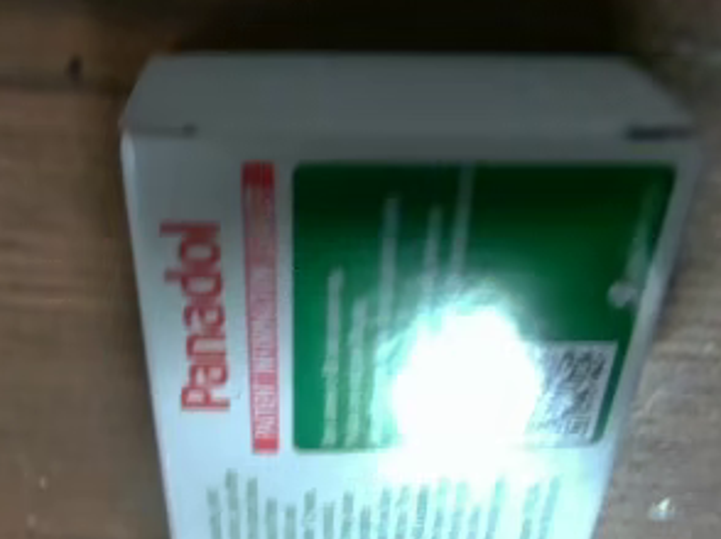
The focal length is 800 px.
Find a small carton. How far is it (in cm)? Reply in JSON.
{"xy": [405, 211], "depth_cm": 7.1}
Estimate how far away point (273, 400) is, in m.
0.082
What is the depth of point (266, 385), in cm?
8.1
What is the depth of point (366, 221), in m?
0.072
